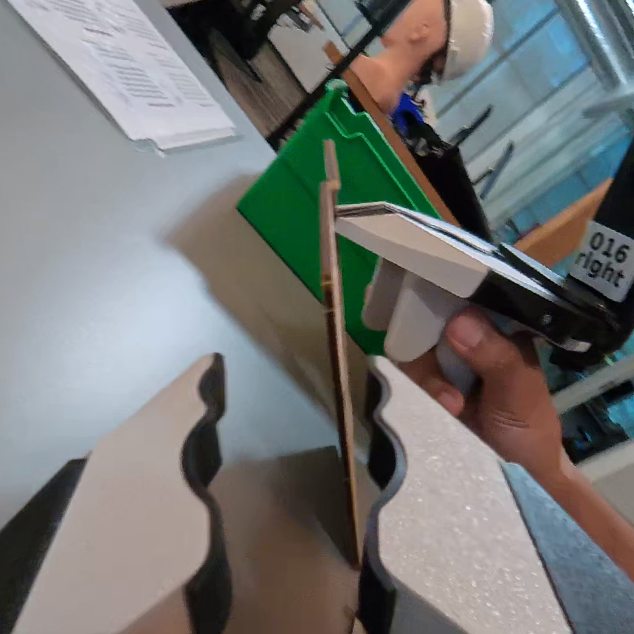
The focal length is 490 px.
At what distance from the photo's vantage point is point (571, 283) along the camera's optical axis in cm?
27.4

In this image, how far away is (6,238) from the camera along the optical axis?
0.18 m

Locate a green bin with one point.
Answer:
(314,224)

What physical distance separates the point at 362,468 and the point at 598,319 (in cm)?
14.6

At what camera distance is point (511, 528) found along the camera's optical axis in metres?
0.07

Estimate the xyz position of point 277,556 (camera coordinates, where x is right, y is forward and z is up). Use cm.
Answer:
(-1.7, 18.3, -9.8)

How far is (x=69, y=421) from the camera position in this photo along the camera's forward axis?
0.15 metres

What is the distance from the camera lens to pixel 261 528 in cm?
18.8

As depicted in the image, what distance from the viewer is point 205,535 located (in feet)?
0.23

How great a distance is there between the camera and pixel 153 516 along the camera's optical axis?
75 mm

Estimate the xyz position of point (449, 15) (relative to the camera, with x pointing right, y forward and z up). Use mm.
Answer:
(360, 1550, 799)

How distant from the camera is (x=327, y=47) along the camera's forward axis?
5.214 feet
